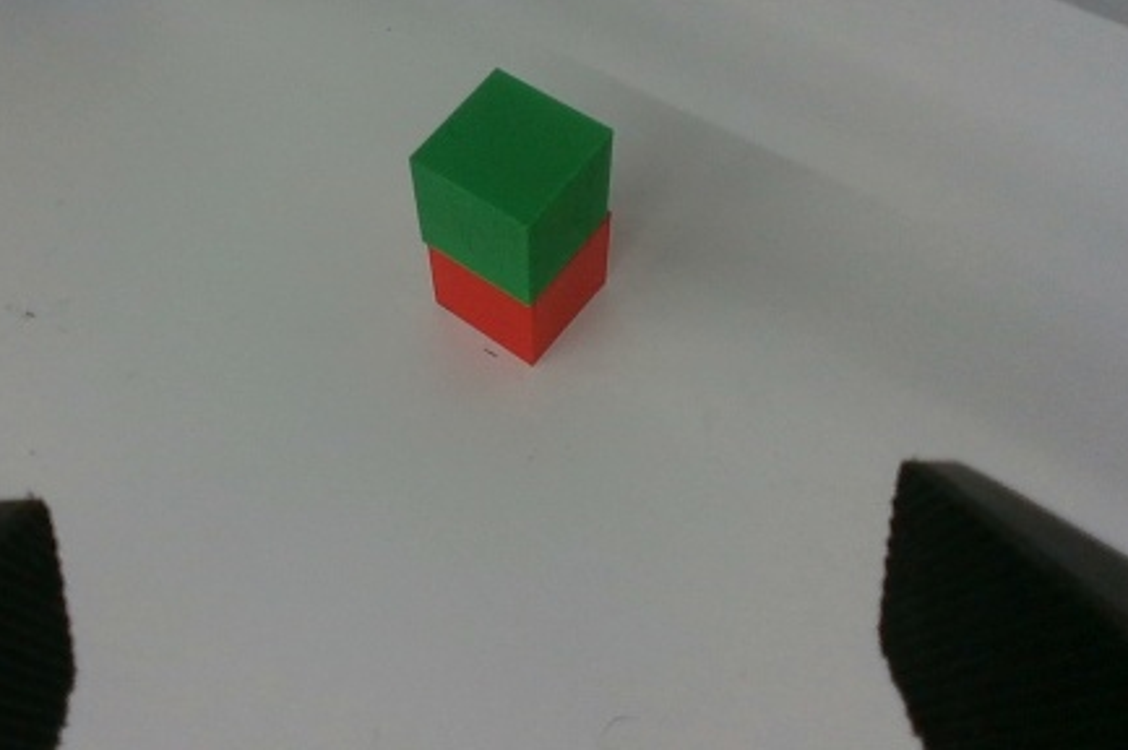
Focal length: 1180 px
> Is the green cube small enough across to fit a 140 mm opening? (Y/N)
Y
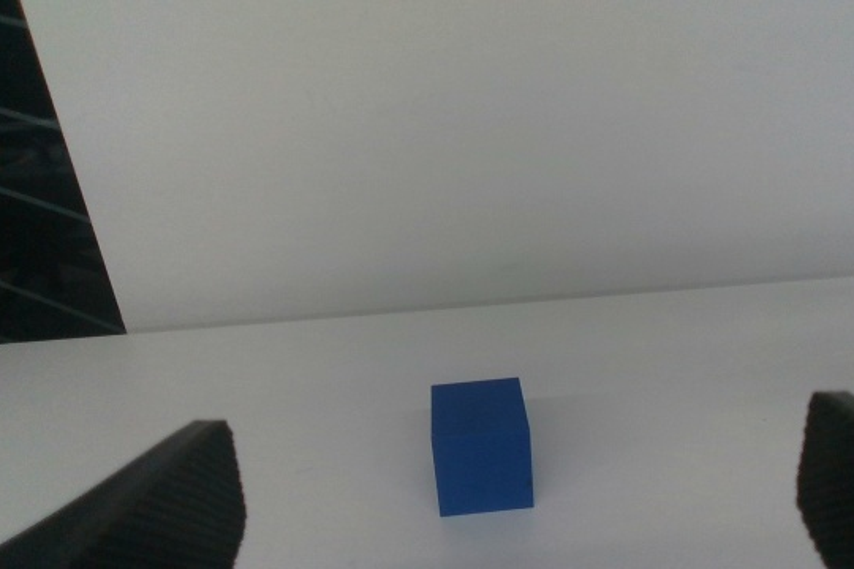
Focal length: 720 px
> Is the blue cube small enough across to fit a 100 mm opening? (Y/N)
Y
